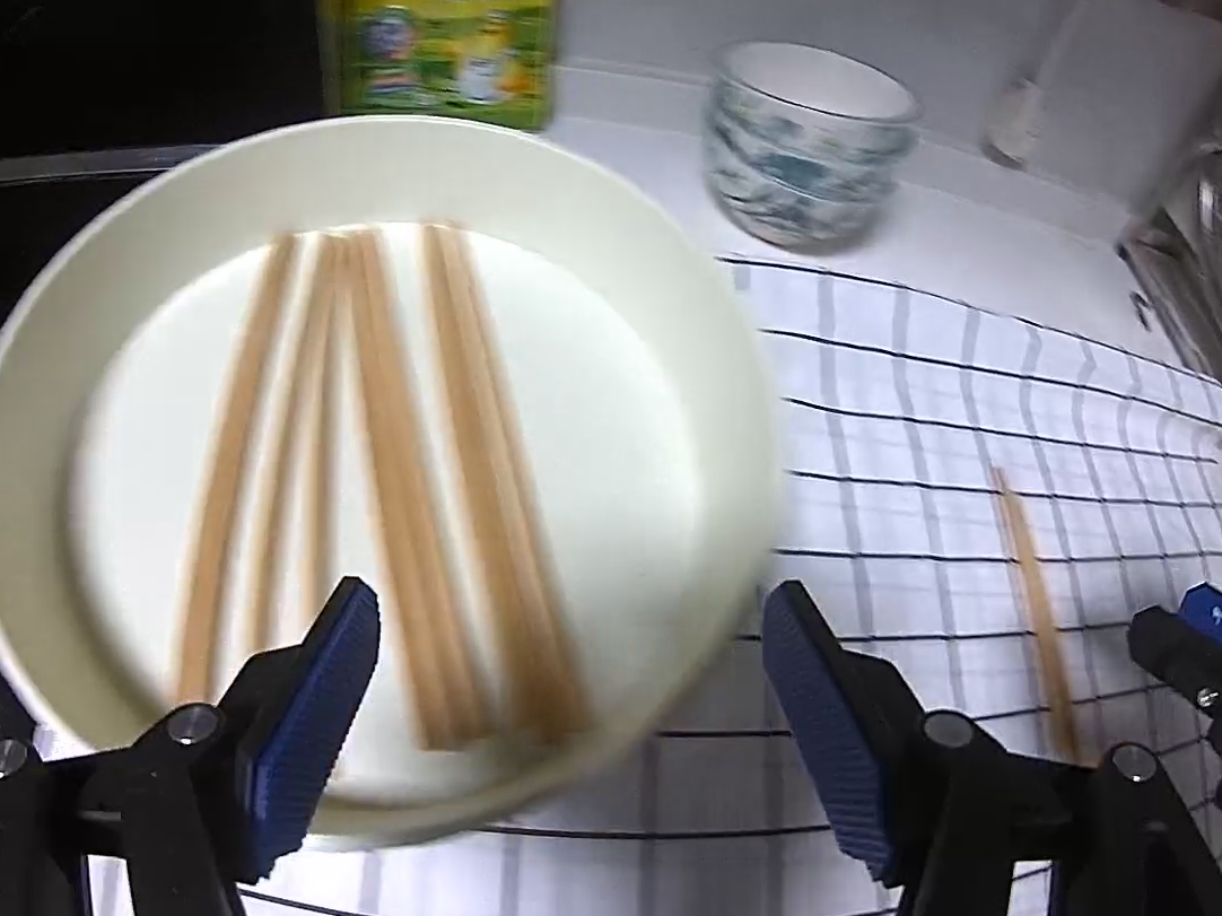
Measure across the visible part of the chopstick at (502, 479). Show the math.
True size ~ 2.6 cm
Edges: (463, 489), (528, 473)
Size in the image = sqrt((528 - 463)**2 + (489 - 473)**2) = 67 px
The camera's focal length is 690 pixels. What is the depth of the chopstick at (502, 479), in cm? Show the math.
Depth = focal length * true size / size in the image = 690 * 2.6 / 67 = 26.8 cm
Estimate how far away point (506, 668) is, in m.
0.217
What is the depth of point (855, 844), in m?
0.069
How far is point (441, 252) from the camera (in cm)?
32.0
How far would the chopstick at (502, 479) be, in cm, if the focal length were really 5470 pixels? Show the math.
Depth = focal length * true size / size in the image = 5470 * 2.6 / 67 = 212.3 cm
